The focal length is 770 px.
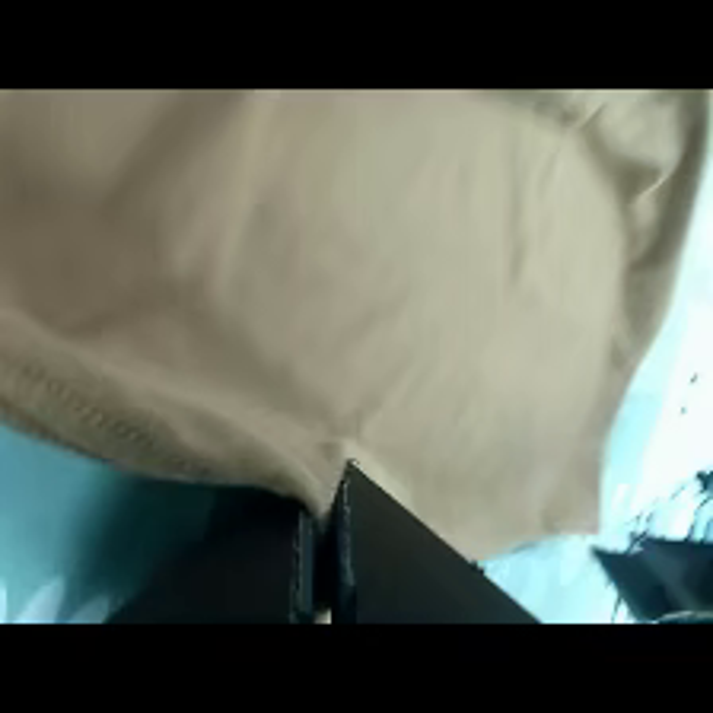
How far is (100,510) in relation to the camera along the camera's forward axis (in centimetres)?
23.2

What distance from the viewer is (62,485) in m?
0.218

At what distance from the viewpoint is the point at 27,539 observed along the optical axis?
0.214 metres

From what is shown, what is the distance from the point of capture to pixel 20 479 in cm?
20.6

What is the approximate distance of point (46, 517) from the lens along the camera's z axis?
8.54 inches

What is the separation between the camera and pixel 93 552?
0.234 meters

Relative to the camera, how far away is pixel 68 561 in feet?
0.747
